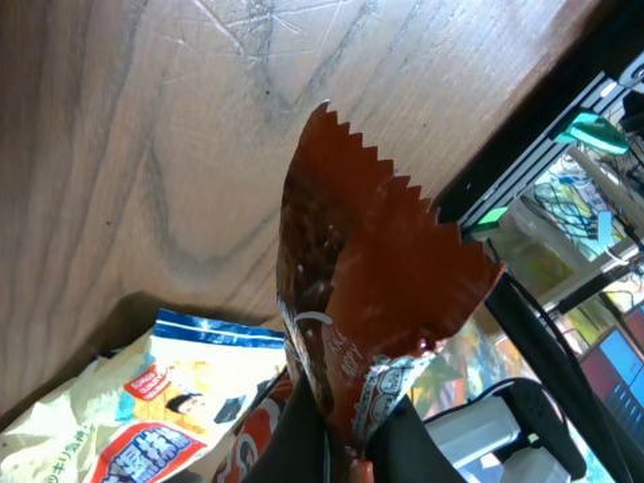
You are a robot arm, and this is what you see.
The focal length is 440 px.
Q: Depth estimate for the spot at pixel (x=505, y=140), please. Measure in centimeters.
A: approx. 26.2 centimeters
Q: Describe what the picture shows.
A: A dark gripper holds a shiny brown wrapper with a jagged edge over a wood-grain surface, with a cream and blue printed packet nearby and cables and clutter on the right.
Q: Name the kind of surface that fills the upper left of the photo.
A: A scratched wood-grain surface.
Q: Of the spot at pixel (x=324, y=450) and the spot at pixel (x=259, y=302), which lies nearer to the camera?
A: the spot at pixel (x=324, y=450)
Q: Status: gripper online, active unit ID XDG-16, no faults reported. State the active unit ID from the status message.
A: The active unit ID is XDG-16.
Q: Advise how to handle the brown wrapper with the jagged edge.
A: Grip it gently without crushing it.
